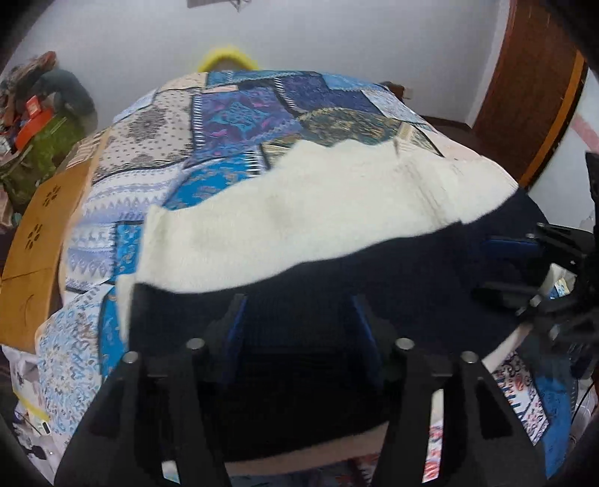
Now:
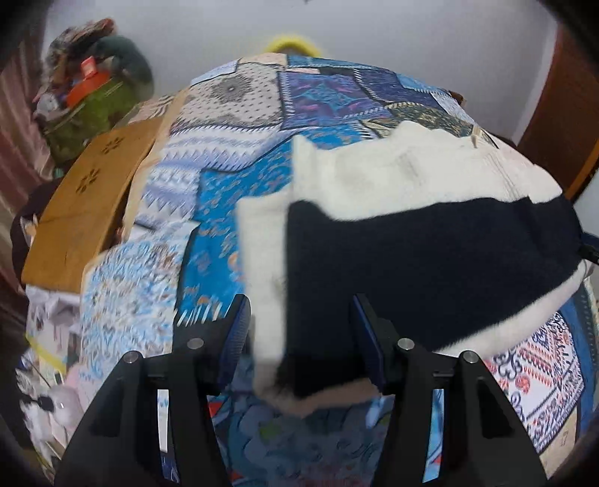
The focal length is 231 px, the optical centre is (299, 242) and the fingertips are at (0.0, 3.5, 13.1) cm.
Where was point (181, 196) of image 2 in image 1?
[100, 254]
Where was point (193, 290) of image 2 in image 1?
[107, 357]
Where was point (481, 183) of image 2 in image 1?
[382, 216]
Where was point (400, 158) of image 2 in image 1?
[268, 203]
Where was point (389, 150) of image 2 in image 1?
[261, 191]
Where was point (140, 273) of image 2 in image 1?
[70, 342]
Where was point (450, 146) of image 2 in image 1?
[349, 166]
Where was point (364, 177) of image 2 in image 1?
[220, 236]
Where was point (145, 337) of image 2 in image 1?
[85, 397]
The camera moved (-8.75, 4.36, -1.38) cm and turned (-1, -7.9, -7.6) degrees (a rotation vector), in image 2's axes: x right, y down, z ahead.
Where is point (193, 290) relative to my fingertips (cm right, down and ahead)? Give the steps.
In image 1: (107, 357)
Lens distortion: too large to triangulate
Estimated depth ≈ 18.6 cm
Right of the camera ≈ -9.4 cm
Down from the camera ≈ 4.3 cm
From the fingertips = (right, down, depth) − fingertips = (-9.4, 4.3, 18.6) − (0.0, 3.5, 13.1) = (-9.4, 0.8, 5.5) cm
Between the fingers? no
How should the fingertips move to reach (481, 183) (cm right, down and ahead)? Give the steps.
In image 1: (382, 216)
Lens distortion: too large to triangulate
Estimated depth ≈ 17.4 cm
Right of the camera ≈ 18.5 cm
Down from the camera ≈ -6.0 cm
From the fingertips = (right, down, depth) − fingertips = (18.5, -6.0, 17.4) − (0.0, 3.5, 13.1) = (18.5, -9.5, 4.3) cm
Between the fingers? no
